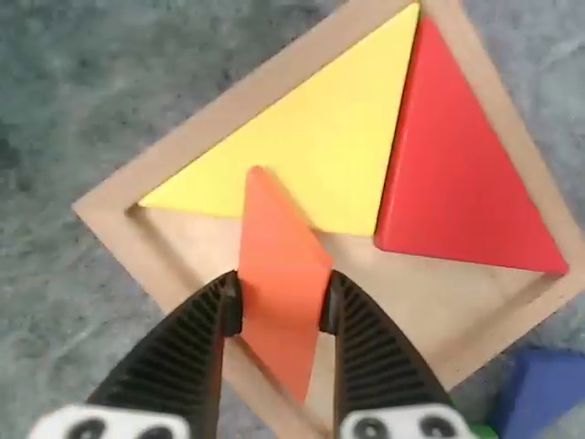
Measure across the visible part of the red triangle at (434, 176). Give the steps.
Real size ≈ 4.2 cm
Endpoints: (380, 207), (498, 142)
Size in pixels = √((498 − 380)² + (207 − 142)²) = 135 px
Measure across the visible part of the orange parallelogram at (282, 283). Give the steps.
Real size ≈ 2.4 cm
Endpoints: (240, 280), (325, 287)
Size in pixels = √((325 − 240)² + (287 − 280)²) = 85 px
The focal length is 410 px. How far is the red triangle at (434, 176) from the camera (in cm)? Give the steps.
Distance from the camera = focal length × real size ÷ size in pixels = 410 × 4.2 ÷ 135 = 12.8 cm
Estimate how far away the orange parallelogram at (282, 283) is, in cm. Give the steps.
Distance from the camera = focal length × real size ÷ size in pixels = 410 × 2.4 ÷ 85 = 11.6 cm
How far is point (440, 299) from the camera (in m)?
0.14
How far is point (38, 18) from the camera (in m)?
0.11
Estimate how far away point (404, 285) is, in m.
0.14
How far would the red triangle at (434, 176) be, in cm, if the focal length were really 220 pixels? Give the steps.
Distance from the camera = focal length × real size ÷ size in pixels = 220 × 4.2 ÷ 135 = 6.8 cm
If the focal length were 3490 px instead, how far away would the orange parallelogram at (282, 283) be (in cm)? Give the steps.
Distance from the camera = focal length × real size ÷ size in pixels = 3490 × 2.4 ÷ 85 = 98.5 cm
